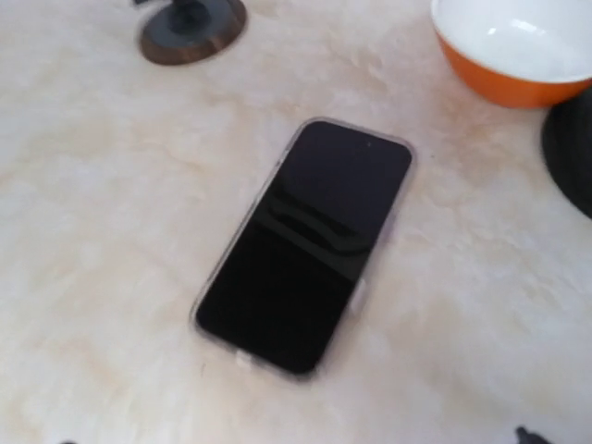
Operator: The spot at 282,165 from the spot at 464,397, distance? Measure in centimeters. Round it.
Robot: Approximately 17 centimetres.
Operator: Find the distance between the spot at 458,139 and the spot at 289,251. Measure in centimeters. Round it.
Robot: It's about 13 centimetres.
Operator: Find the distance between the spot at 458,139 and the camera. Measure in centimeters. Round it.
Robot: It's roughly 28 centimetres from the lens.
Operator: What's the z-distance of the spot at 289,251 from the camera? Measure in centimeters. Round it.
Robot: The camera is 26 centimetres from the spot at 289,251.
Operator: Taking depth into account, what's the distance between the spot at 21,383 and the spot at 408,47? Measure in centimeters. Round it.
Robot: ~34 centimetres
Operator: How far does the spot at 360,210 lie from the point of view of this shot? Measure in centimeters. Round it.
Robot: Maybe 26 centimetres.
